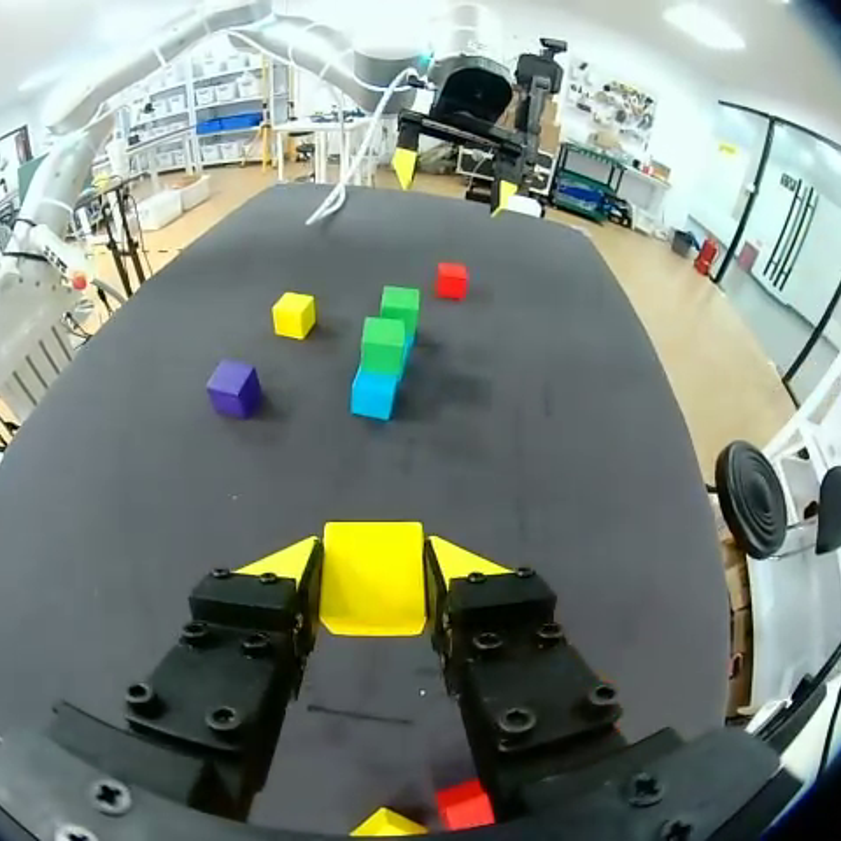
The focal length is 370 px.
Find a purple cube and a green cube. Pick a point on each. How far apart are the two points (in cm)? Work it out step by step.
Purple cube: pixel (232, 386), depth ≈ 25.6 cm
Green cube: pixel (384, 333), depth ≈ 25.9 cm
Offset across the image ≈ 11.8 cm
Depth offset = 25.9 - 25.6 = 0.3 cm
Total distance = sqrt(offset across the image^2 + depth offset^2) = sqrt(11.8^2 + 0.3^2) = 11.8 cm
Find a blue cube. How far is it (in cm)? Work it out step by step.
Position in the image: (372, 389)
Opposite edges: (369, 418), (377, 373)
Size in the image = sqrt((377 - 369)^2 + (418 - 373)^2) = 46 px
Actual size ≈ 3.5 cm
Depth = focal length * actual size / size in the image = 370 * 3.5 / 46 = 28.2 cm
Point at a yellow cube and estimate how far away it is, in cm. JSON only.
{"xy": [295, 310], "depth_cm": 32.1}
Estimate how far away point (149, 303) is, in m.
0.373
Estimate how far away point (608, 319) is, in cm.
41.5
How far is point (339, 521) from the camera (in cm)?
23.0
